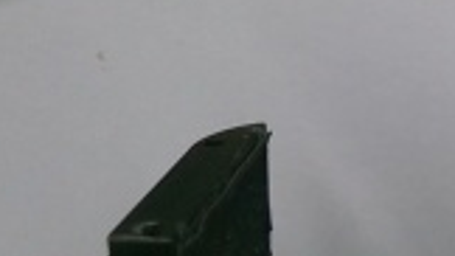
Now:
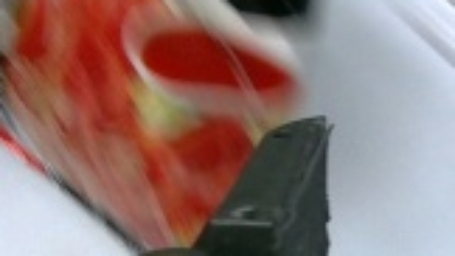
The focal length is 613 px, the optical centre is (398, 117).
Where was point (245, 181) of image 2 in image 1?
on the gripper
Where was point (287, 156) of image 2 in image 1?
on the gripper
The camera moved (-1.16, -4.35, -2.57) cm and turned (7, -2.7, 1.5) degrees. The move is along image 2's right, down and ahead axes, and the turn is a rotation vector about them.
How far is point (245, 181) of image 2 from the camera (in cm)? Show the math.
Same point in image 1: it moves with the camera, so can't triangulate
Depth ≈ 8.0 cm
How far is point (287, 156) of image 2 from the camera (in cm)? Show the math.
Same point in image 1: it moves with the camera, so can't triangulate
Depth ≈ 8.7 cm
